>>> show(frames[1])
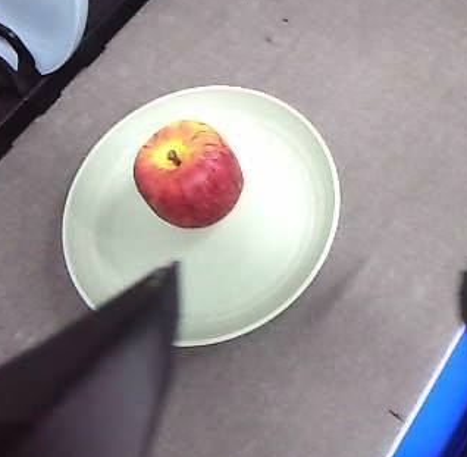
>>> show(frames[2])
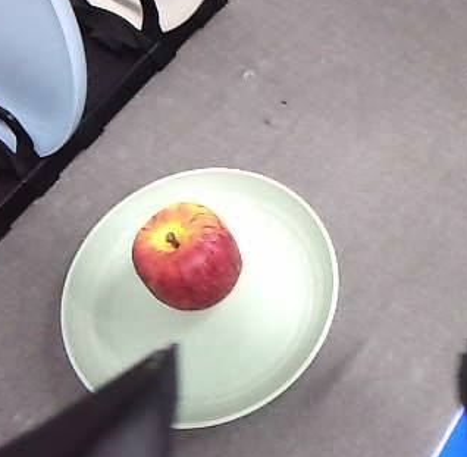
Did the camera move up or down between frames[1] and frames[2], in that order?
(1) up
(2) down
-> (1) up
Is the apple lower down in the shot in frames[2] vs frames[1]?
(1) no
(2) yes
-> (2) yes
